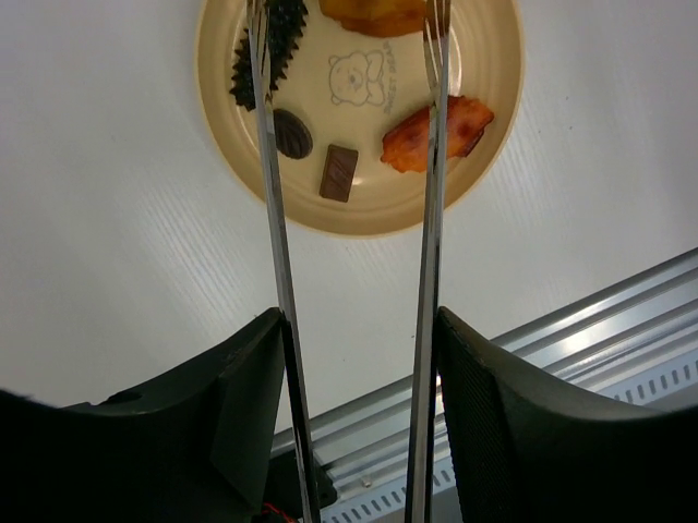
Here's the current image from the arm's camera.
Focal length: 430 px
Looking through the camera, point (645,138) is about 30.7cm away.
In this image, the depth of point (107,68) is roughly 26.7cm.
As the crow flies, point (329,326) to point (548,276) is 18.1cm.
